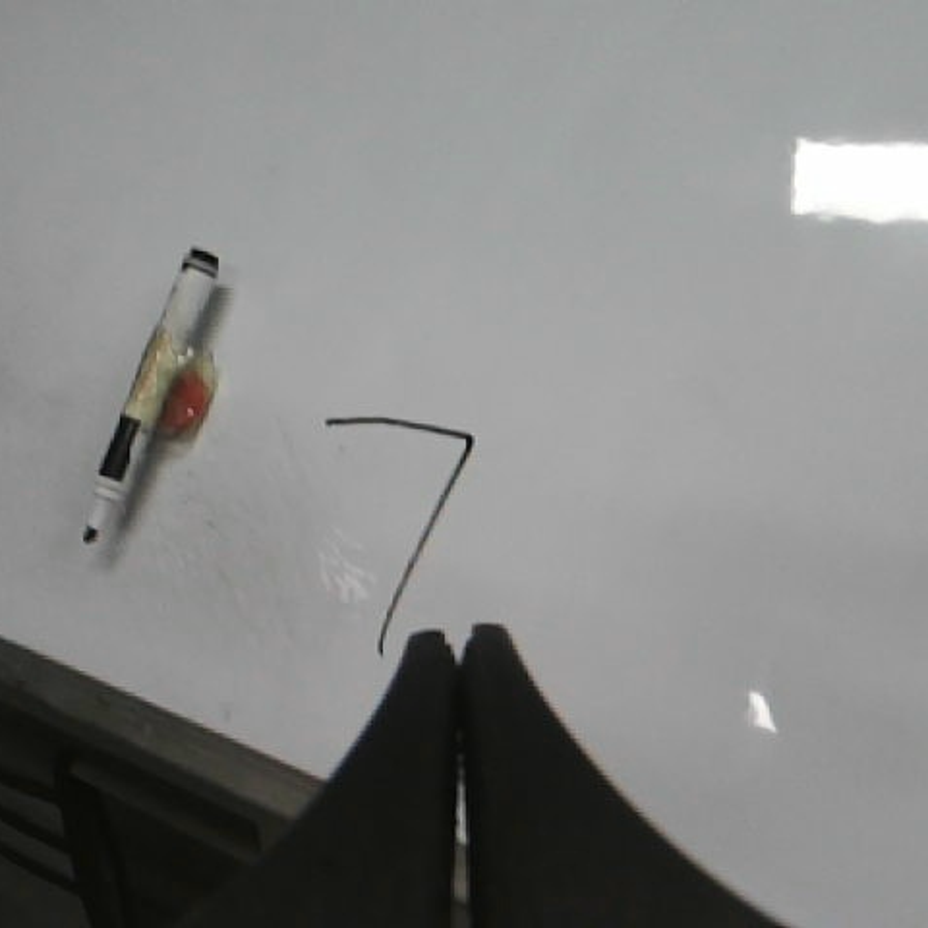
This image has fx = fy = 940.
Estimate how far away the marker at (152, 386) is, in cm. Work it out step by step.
Actual span ≈ 13.5 cm
Endpoints: (87, 542), (209, 254)
Apparent span = √((209 − 87)² + (542 − 254)²) = 313 px
Distance = focal length × actual span / apparent span = 940 × 13.5 / 313 = 40.5 cm
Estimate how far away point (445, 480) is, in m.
0.37
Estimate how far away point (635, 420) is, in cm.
34.2
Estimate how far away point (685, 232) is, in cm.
34.9
